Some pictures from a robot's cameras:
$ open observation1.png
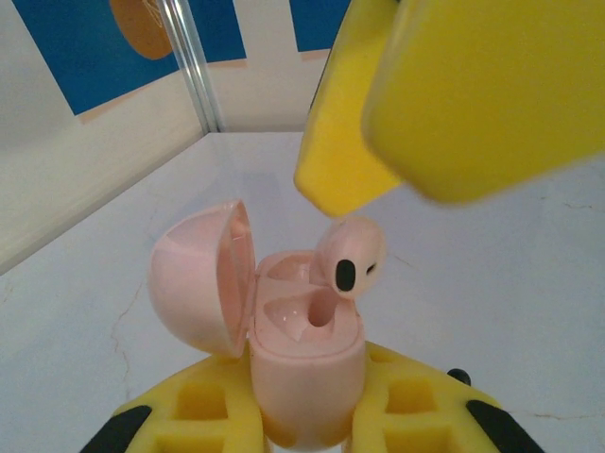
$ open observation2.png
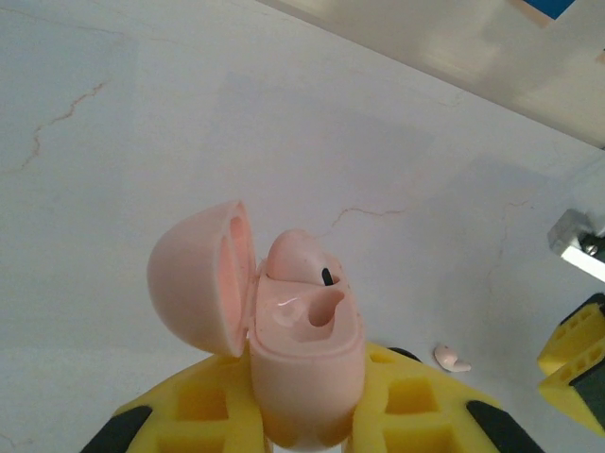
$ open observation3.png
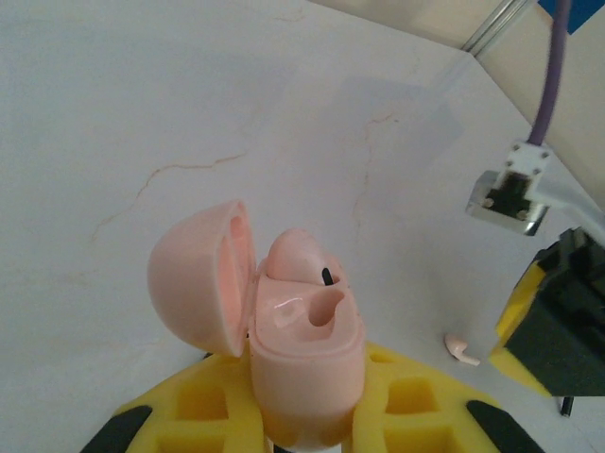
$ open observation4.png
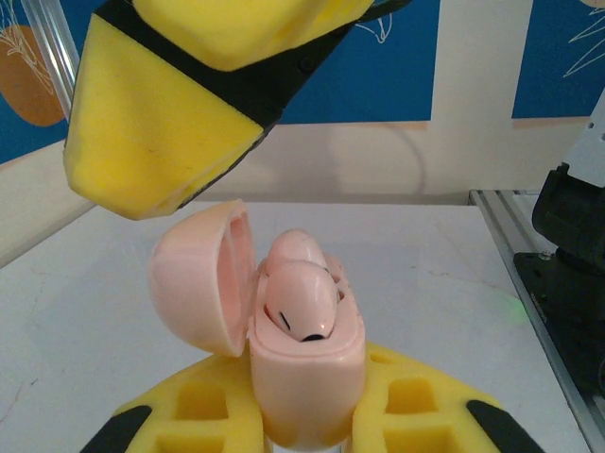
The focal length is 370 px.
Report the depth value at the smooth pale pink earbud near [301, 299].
6.0 cm
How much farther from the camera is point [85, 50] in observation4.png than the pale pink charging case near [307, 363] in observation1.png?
3.8 cm
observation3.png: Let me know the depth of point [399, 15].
63.9 cm
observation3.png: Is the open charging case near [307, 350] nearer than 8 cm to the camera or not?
yes
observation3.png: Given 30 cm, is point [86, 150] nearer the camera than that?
yes
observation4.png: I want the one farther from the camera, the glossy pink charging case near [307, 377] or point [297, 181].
point [297, 181]
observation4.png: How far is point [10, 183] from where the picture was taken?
59.2 cm
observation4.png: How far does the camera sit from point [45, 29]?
64.1 cm
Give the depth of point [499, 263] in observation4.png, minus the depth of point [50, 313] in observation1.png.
7.9 cm
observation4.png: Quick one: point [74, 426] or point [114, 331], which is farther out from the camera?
point [114, 331]
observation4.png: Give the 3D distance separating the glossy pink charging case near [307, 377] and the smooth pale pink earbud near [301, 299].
1.2 cm
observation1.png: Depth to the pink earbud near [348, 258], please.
6.8 cm
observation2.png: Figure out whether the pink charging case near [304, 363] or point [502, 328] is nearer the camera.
the pink charging case near [304, 363]
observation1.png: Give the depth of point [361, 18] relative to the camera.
8.6 cm
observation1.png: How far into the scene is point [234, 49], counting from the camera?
71.0 cm
